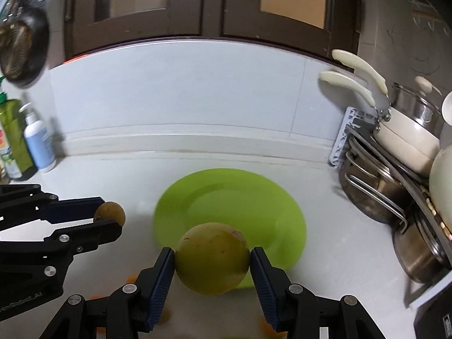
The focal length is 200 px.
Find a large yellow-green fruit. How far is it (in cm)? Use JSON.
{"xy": [212, 262], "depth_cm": 10.1}
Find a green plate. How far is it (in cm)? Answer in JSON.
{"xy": [241, 199], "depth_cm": 32.2}
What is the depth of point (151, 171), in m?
0.375
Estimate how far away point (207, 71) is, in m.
0.324
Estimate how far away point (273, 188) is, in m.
0.326
